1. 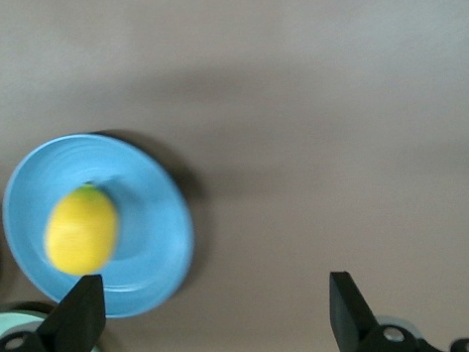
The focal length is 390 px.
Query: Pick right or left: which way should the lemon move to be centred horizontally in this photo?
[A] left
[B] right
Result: [B] right
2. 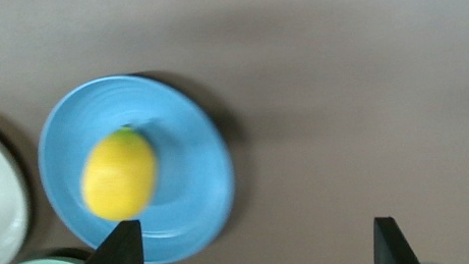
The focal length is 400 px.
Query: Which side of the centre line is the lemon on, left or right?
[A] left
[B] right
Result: [A] left
